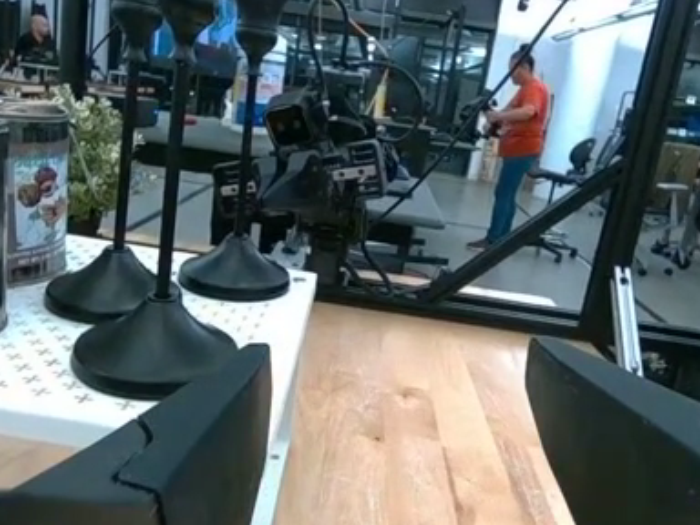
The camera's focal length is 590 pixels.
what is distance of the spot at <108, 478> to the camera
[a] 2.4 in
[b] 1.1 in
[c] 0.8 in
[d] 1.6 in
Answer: [a] 2.4 in
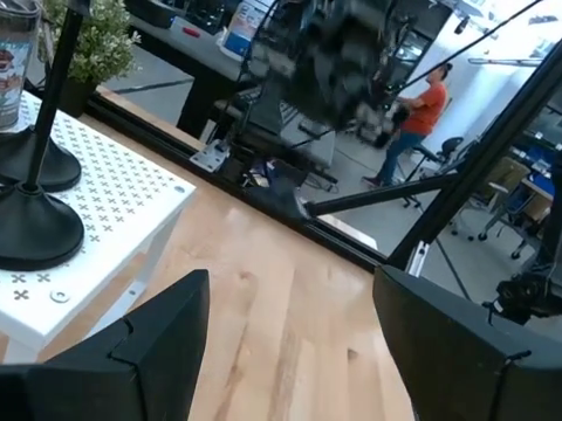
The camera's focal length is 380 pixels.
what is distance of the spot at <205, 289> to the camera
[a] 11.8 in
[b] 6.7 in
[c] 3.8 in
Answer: [c] 3.8 in
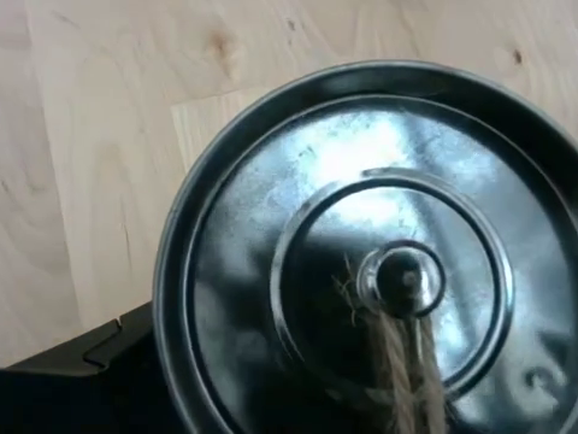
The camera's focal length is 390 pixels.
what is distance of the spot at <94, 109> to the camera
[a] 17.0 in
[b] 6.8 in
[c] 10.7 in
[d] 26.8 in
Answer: [b] 6.8 in
